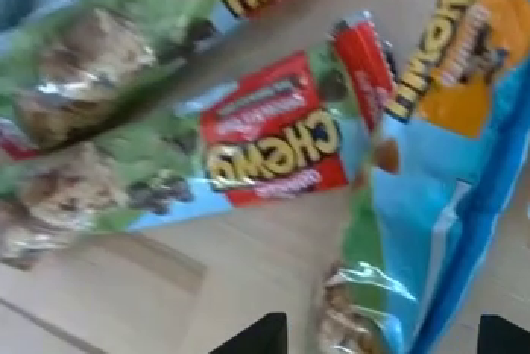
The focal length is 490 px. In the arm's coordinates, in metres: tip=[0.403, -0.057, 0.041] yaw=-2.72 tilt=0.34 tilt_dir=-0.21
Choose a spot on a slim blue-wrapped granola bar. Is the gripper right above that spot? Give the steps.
Slim blue-wrapped granola bar: at (403, 300)
Where the gripper would land: (390, 324)
Offset right in the image ~ 0.003 m
Offset up in the image ~ 0.006 m
Image right, in the arm's axes = (cos(yaw), sin(yaw)) = (cos(-2.72), sin(-2.72)) = (-0.912, -0.409)
Image up, in the arm's axes = (-sin(yaw), cos(yaw)) = (0.409, -0.912)
Move = offset right * image right + offset up * image up = 0.003 * (-0.912, -0.409) + 0.006 * (0.409, -0.912) = (0.000, -0.007) m
New position = tip + move = (0.403, -0.057) + (0.000, -0.007) = (0.403, -0.064) m
Distance to move = sqrt(0.000**2 + (-0.007)**2) = 0.007 m
Lined up (within 0.02 m)? 0.007 < 0.02, so yes
